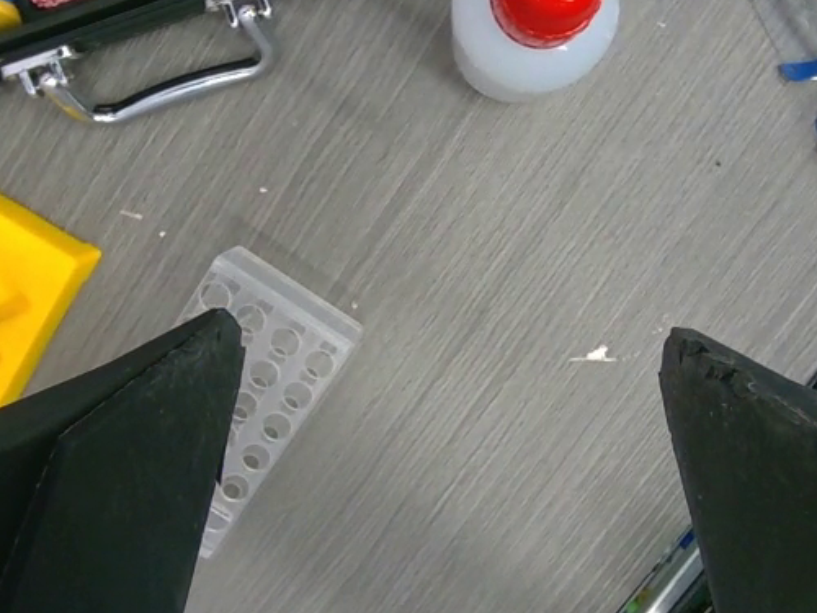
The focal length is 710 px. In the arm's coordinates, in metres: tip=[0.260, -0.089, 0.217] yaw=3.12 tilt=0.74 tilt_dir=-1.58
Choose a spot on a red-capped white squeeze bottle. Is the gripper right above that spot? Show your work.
Red-capped white squeeze bottle: pixel (533, 13)
Spot straight below the gripper: (458, 233)
Gap right in the image ≈ 0.022 m
Gap up in the image ≈ 0.079 m
Image right, in the arm's axes = (cos(yaw), sin(yaw)) = (cos(3.12), sin(3.12)) = (-1.000, 0.022)
Image up, in the arm's axes = (-sin(yaw), cos(yaw)) = (-0.022, -1.000)
Move = gap right · image right + gap up · image up = 0.022 · (-1.000, 0.022) + 0.079 · (-0.022, -1.000) = (-0.024, -0.079) m
Target = tip + move = (0.260, -0.089) + (-0.024, -0.079) = (0.236, -0.168) m
Distance to move = √((-0.024)² + (-0.079)²) = 0.083 m
Lined up (within 0.02 m)? 0.083 ≥ 0.02, so no
